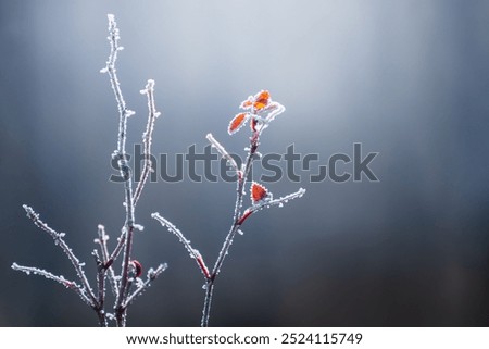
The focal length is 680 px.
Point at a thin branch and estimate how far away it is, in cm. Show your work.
Location: (121, 164)
Endpoints: (110, 14), (123, 325)
Size in the image = sqrt((123 - 110)**2 + (325 - 14)**2) = 311 px
Real size ~ 13.0 cm
Distance = focal length * real size / size in the image = 680 * 13.0 / 311 = 28.4 cm
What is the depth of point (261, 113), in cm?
30.0
